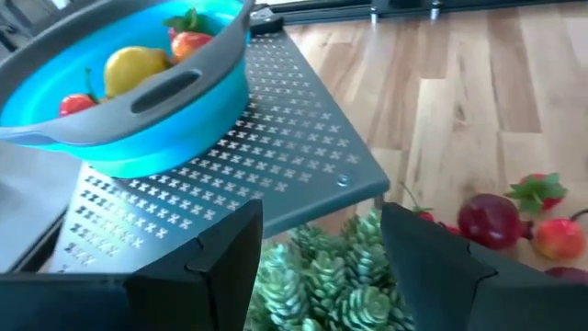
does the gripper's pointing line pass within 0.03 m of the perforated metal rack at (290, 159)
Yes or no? Yes
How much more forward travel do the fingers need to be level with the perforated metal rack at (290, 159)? About 98 mm along the axis.
